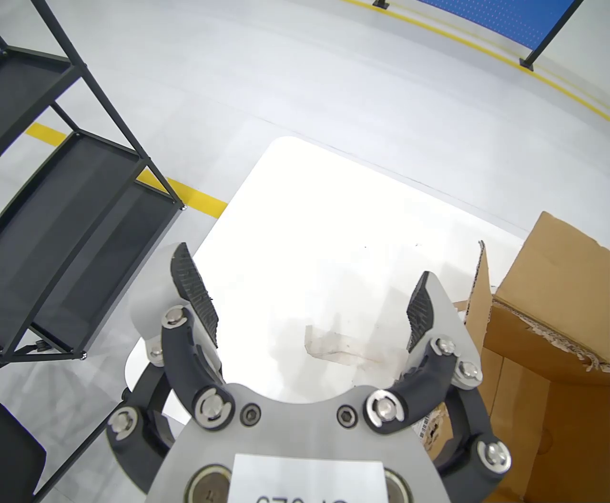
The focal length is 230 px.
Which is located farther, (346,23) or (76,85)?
(346,23)

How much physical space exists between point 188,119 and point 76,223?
35.55 inches

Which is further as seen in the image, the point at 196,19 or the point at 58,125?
the point at 196,19

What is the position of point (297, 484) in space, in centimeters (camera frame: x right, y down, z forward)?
(0.0, 5.1, 4.8)

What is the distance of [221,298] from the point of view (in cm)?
40.1

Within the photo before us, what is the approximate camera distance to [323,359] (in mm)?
381

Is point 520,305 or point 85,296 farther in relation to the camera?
point 85,296

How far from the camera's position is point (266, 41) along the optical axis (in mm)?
1562

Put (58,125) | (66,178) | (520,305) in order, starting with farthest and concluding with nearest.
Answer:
1. (58,125)
2. (66,178)
3. (520,305)

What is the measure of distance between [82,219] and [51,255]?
147 millimetres

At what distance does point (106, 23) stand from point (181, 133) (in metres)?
1.50

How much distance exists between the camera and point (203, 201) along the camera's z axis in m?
1.13

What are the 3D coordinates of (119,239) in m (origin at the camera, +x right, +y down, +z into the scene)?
(-0.797, -0.078, 1.007)

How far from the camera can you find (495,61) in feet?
5.64

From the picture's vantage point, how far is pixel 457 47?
173.1 cm

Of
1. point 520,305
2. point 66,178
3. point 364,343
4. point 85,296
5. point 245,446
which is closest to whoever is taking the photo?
point 245,446

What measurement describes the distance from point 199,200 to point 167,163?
0.31 m

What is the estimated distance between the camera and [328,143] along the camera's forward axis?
130.2 cm

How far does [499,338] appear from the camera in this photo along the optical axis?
348 mm

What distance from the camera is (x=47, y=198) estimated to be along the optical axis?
74.7 centimetres

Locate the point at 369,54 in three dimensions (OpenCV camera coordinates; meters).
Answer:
(0.545, -1.488, 1.595)

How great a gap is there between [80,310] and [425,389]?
1267 mm

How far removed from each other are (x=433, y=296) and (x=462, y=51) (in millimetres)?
2718
